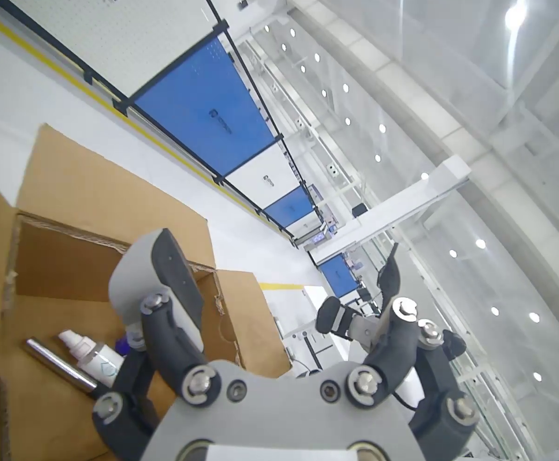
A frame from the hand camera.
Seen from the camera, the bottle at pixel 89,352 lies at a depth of 29.1cm.
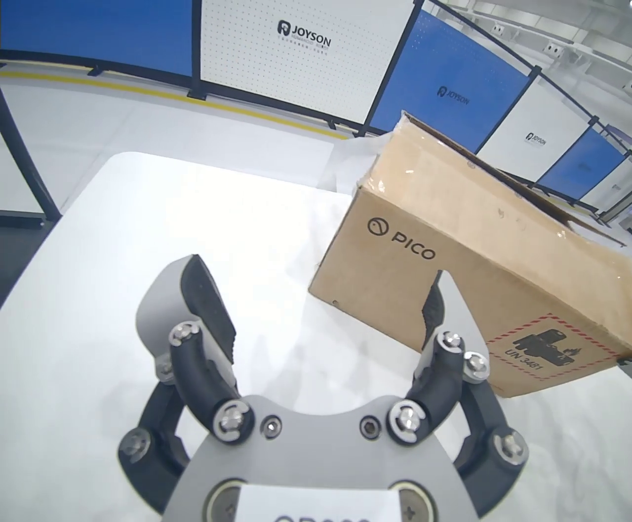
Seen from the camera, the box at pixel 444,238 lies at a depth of 19.0cm.
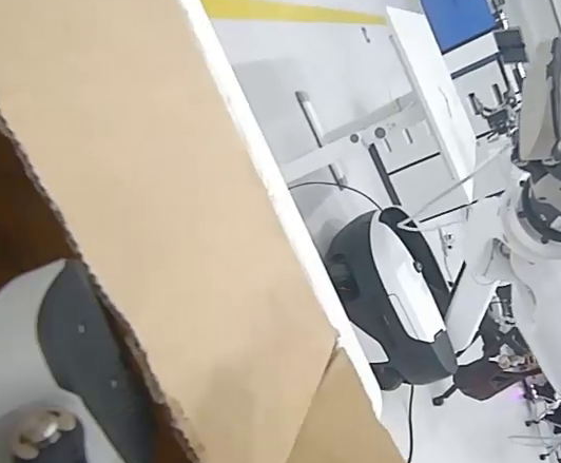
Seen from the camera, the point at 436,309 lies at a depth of 193.8cm.
